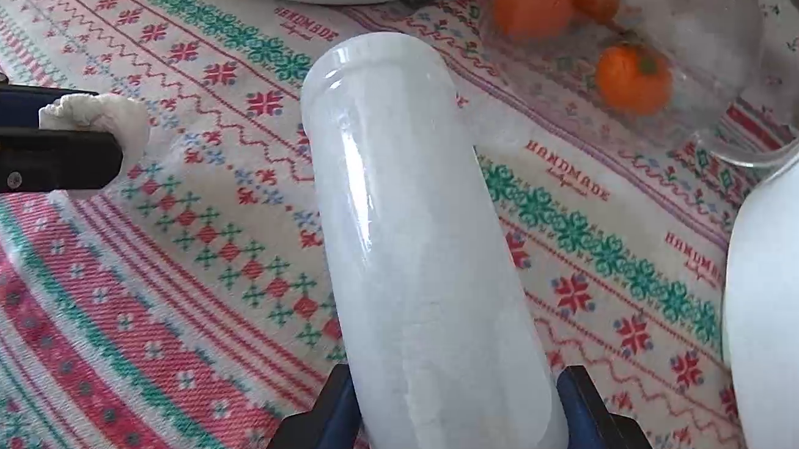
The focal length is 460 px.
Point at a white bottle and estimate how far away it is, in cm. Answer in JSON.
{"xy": [461, 408], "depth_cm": 7.7}
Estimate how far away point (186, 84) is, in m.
0.162
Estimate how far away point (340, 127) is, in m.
0.097
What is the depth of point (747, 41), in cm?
14.9
